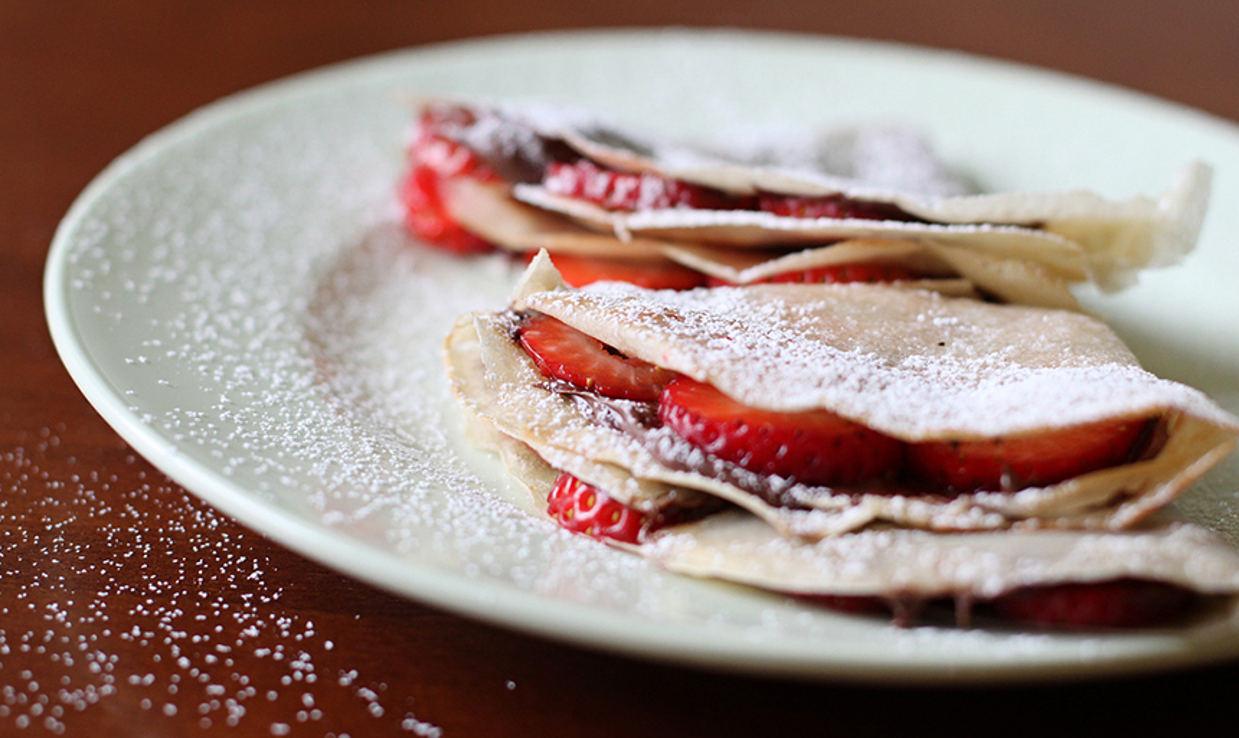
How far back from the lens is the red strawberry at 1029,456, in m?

0.250 m

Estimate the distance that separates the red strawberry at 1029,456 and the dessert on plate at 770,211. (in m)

0.094 m

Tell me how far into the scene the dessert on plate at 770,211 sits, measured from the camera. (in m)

0.327 m

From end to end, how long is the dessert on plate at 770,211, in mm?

156 mm

